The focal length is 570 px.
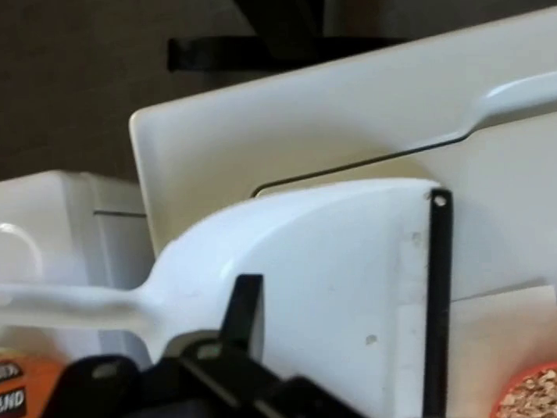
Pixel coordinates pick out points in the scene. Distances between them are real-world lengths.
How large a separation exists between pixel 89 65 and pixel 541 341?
1.423 m

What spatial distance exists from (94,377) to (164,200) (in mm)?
391

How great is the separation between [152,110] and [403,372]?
30.0 cm

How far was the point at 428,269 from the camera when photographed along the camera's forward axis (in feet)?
1.430

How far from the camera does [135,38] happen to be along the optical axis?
1535 mm

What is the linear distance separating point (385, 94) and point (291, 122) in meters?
0.080

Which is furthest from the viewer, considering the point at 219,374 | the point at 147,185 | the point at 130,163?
the point at 130,163

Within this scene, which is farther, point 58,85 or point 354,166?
point 58,85

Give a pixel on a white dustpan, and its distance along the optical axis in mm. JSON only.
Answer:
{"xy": [320, 285], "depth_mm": 449}

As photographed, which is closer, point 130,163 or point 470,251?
point 470,251

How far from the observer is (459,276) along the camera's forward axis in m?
0.431

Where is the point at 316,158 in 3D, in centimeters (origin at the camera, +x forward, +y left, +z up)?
(46.4, -3.1, 4.0)

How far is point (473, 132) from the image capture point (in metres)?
0.440

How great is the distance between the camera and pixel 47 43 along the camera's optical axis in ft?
5.234

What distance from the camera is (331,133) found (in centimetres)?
46.8

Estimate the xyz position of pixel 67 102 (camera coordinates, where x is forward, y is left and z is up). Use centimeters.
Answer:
(156.8, 55.8, 28.1)

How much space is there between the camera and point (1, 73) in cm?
162.2

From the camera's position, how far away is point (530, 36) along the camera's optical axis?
0.426 m
